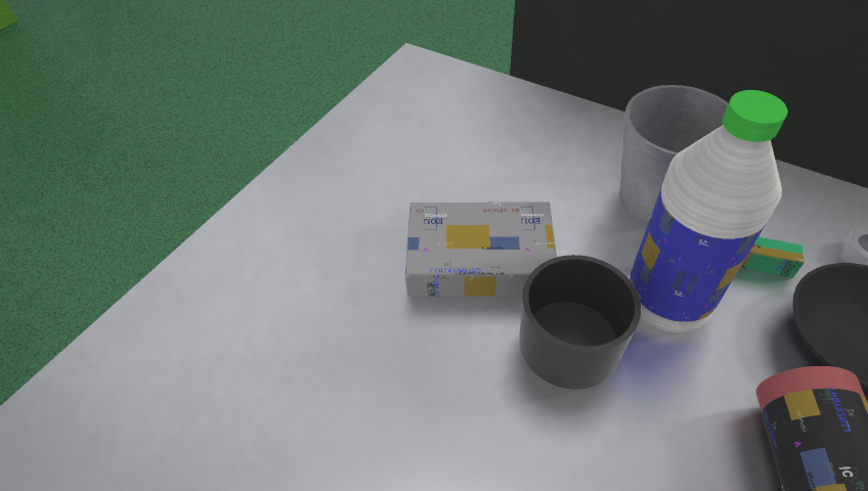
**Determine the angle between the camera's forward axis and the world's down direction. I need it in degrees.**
Roughly 39 deg.

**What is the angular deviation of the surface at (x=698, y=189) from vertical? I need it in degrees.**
Roughly 29 deg.

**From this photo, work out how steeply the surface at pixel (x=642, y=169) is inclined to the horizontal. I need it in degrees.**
Roughly 81 deg.

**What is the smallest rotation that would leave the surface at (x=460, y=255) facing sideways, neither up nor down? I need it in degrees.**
Roughly 90 deg.

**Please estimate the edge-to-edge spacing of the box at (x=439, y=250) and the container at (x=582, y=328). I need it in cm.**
Roughly 0.4 centimetres.

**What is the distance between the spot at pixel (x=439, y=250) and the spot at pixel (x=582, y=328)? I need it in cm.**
Roughly 12.6 centimetres.

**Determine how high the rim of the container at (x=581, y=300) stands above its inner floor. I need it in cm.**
Roughly 5.2 centimetres.

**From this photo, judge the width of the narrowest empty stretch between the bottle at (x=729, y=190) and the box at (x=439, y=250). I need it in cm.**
Roughly 5.7 centimetres.

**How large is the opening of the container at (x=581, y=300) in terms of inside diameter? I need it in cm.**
Roughly 7.1 centimetres.

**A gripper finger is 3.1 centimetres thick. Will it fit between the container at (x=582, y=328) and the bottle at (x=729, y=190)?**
Nope.

